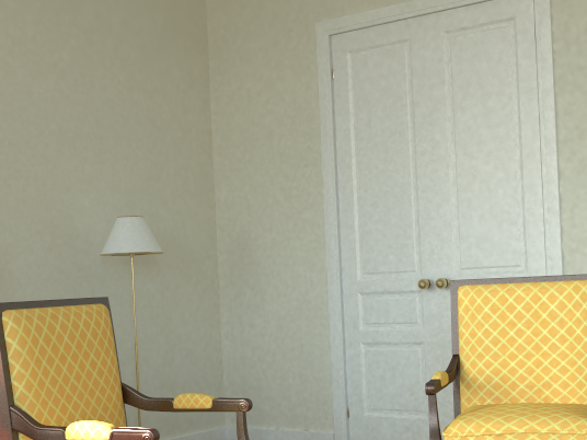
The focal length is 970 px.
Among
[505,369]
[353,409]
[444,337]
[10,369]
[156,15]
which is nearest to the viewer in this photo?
[10,369]

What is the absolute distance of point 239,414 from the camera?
3.45 meters

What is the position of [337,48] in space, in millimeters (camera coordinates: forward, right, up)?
(6440, 293, 1120)

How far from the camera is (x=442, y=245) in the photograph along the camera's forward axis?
234 inches

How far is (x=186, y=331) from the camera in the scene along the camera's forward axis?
6686mm

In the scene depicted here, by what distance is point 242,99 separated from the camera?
6.90 m

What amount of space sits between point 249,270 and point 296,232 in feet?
1.61

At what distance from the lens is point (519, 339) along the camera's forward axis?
13.2 ft

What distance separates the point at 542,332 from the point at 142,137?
11.1 feet

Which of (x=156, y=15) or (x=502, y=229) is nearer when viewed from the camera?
(x=502, y=229)

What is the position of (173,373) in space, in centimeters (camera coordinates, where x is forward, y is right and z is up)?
(655, -81, -104)

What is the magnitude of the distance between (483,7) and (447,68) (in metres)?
0.41

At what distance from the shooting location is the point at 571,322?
397 centimetres

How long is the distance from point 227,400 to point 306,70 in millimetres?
3538

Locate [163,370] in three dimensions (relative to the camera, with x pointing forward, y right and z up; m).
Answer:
(6.47, -0.87, -1.01)

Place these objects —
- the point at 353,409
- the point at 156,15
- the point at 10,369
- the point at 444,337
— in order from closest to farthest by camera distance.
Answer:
the point at 10,369
the point at 444,337
the point at 353,409
the point at 156,15

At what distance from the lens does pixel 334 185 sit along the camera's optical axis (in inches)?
252

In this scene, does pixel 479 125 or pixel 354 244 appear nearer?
pixel 479 125

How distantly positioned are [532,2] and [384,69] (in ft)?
3.40

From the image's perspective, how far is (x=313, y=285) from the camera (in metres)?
6.50

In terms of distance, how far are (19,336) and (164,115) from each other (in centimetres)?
375

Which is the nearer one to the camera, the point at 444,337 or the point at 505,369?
the point at 505,369

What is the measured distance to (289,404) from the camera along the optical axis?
21.6 feet
